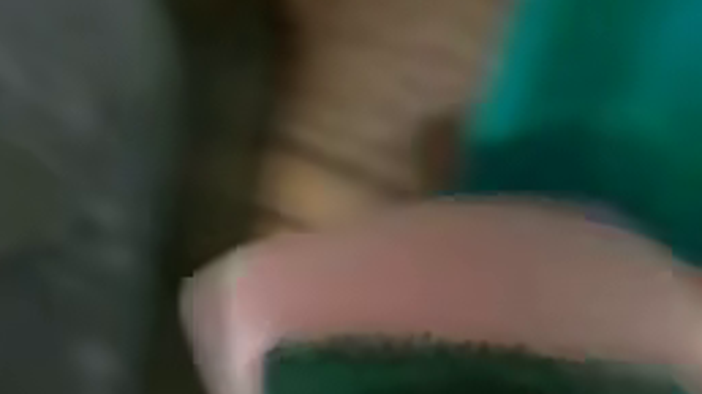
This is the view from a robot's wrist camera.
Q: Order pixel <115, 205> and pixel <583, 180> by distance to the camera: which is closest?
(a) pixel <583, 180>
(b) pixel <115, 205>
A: a
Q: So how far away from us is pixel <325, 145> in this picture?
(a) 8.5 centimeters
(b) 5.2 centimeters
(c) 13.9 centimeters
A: c
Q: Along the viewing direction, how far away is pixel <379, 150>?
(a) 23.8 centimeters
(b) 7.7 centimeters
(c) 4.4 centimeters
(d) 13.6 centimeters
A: d
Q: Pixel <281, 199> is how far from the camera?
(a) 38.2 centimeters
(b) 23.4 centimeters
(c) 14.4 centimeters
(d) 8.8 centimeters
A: c
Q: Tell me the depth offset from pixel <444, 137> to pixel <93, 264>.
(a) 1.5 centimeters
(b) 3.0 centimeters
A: b
